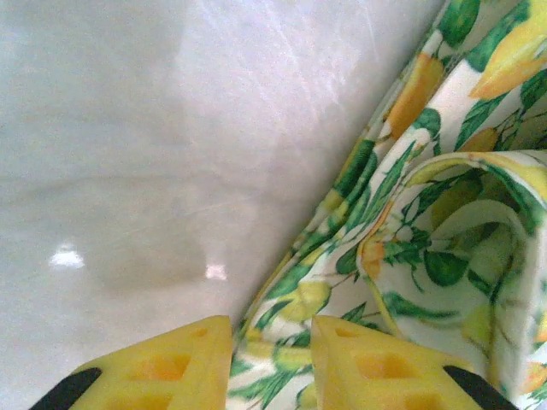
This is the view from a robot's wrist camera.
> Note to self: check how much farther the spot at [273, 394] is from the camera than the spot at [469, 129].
Approx. 1.3 in
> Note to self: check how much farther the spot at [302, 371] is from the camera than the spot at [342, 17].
Approx. 1.9 in
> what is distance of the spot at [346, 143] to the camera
Approx. 3.7 in
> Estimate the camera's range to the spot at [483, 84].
Approx. 3.4 in
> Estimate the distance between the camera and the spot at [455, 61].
Approx. 3.5 in
